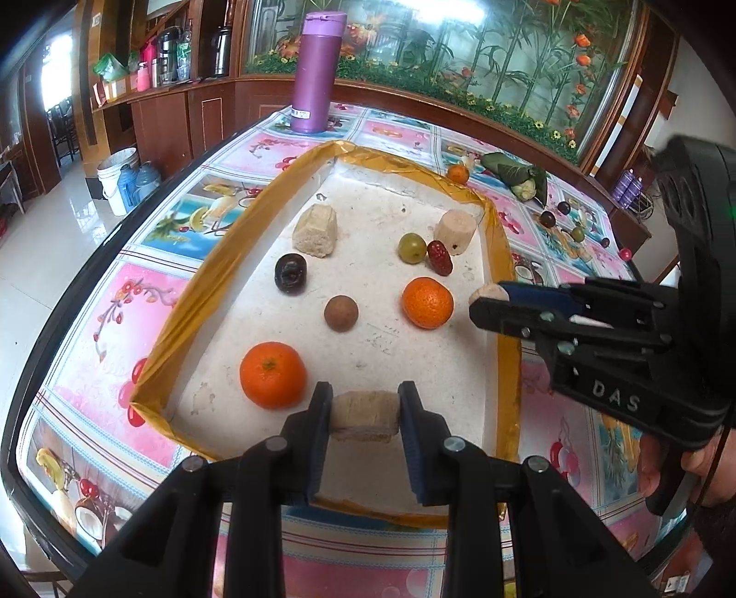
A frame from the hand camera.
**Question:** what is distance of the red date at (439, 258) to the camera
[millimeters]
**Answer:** 215 millimeters

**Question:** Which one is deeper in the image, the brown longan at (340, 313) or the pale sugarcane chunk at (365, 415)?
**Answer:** The brown longan

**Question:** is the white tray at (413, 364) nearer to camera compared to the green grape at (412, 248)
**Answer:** Yes

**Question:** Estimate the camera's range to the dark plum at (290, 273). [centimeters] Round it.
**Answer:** 18 centimeters

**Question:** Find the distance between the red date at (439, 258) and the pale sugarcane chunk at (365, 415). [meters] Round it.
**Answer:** 0.15 meters

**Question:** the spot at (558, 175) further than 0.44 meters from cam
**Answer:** Yes

